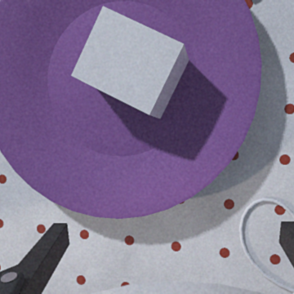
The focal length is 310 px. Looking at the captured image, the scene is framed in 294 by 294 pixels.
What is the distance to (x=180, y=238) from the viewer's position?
26.8 centimetres

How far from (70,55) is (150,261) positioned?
0.198 metres

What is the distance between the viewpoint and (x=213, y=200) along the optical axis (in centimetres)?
26.1

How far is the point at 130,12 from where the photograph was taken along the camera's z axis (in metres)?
0.269

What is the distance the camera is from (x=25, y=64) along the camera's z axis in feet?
0.935

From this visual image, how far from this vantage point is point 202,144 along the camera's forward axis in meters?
0.249

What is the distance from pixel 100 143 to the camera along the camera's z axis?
0.278 metres

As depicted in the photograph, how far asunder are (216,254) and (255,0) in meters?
0.219

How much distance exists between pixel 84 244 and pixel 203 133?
0.492 feet

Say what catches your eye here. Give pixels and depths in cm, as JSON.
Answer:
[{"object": "block", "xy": [131, 62], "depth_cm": 22.4}, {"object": "plate", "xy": [103, 132], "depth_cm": 27.7}]

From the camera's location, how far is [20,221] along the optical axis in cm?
30.2

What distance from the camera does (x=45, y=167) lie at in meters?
0.276

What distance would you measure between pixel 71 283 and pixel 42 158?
120mm

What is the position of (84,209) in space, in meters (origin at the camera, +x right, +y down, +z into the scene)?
(-0.052, 0.052, 0.261)

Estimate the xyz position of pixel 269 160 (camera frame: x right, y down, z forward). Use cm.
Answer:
(10.4, 1.1, 25.0)
